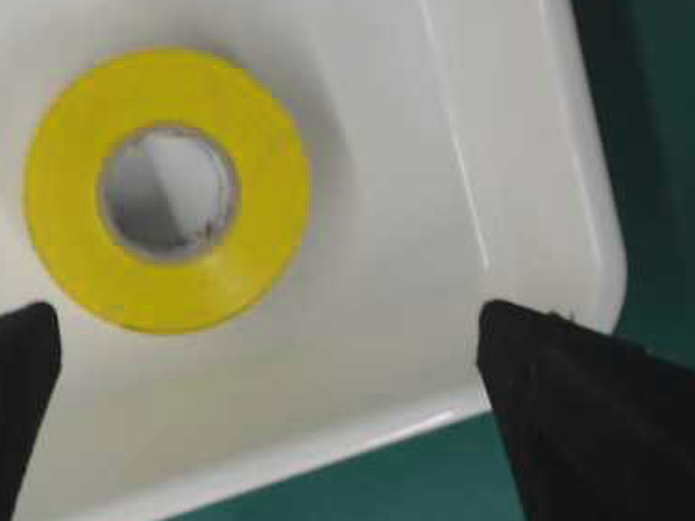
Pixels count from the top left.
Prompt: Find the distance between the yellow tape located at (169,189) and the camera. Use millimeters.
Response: 313 mm

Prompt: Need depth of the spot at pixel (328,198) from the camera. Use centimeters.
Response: 33.6 cm

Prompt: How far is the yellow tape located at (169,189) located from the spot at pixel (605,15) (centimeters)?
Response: 13.8 cm

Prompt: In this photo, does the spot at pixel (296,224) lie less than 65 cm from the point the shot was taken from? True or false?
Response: true

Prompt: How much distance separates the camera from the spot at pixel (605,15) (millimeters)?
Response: 353 mm

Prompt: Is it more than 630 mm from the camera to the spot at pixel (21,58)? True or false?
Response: false

